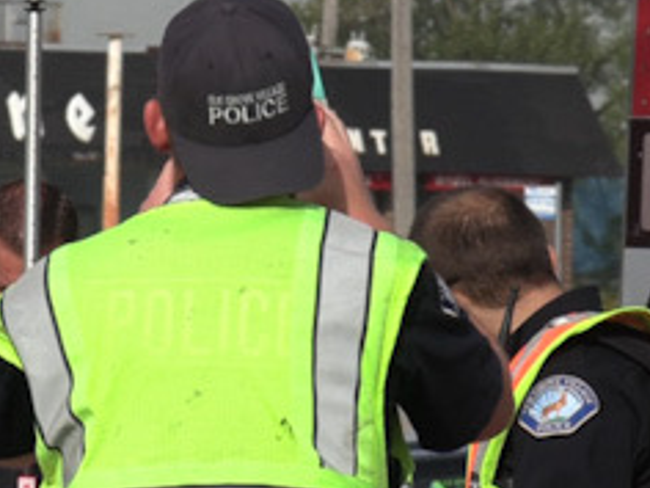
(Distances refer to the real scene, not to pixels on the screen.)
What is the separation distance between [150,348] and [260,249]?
183 mm

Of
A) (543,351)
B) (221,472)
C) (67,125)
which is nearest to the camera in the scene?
(221,472)

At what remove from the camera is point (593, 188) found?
61.7 m

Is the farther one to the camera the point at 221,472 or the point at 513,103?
the point at 513,103

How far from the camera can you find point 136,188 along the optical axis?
55625mm

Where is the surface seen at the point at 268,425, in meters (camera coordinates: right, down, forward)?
(-0.07, 0.22, 3.55)

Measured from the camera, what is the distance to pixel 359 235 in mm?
3658

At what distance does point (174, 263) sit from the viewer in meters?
3.63

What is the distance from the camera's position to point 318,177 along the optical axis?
3.71 meters

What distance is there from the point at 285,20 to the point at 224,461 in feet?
1.94

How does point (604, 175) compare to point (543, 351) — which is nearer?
point (543, 351)

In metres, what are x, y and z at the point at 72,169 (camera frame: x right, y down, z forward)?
(-4.56, -1.34, 53.84)

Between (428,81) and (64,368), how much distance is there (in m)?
53.8

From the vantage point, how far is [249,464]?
11.6ft

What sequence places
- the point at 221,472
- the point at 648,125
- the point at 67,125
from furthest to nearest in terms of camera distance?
the point at 67,125
the point at 648,125
the point at 221,472

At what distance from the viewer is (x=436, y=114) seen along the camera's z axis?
56.9 m

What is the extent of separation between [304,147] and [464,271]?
1430 mm

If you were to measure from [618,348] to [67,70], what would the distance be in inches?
1945

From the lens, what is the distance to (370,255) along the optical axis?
11.9 ft

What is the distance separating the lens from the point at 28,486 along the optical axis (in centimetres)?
533

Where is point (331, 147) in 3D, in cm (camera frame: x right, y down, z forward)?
(1, -14, 422)

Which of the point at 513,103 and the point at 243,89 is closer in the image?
the point at 243,89

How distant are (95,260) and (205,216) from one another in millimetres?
149
